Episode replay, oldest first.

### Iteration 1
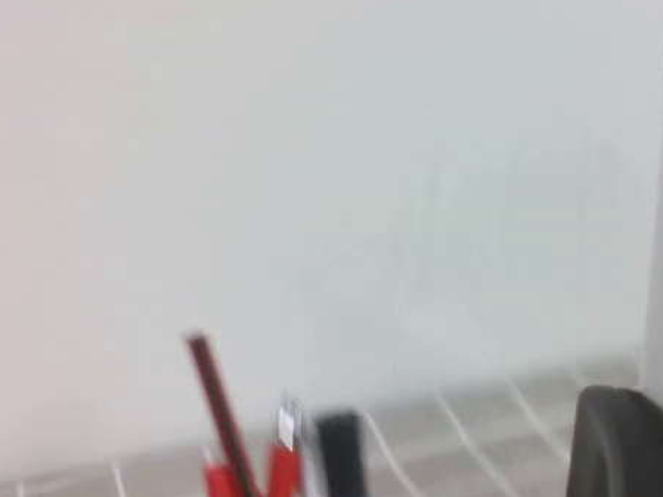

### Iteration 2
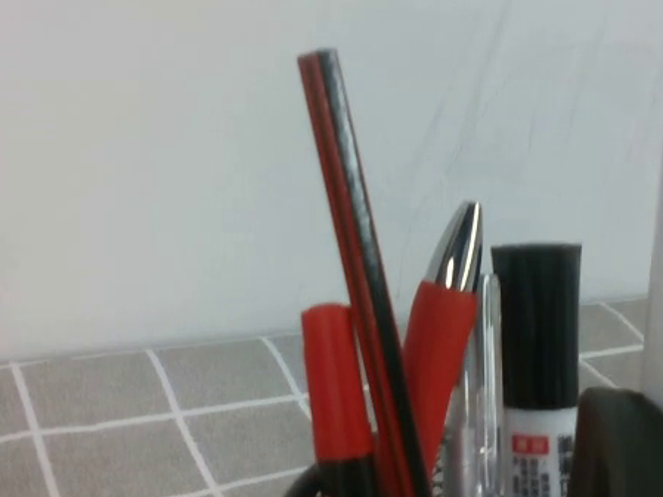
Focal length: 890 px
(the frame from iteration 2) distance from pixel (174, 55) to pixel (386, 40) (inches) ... 3
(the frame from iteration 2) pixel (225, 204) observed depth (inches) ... 14
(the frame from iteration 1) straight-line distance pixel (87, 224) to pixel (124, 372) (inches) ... 3
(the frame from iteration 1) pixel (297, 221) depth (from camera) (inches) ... 18
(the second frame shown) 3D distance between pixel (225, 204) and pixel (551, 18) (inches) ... 6
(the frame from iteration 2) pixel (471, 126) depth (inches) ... 15
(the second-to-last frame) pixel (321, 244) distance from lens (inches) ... 19
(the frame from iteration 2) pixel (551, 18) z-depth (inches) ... 15
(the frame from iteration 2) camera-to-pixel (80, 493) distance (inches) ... 12
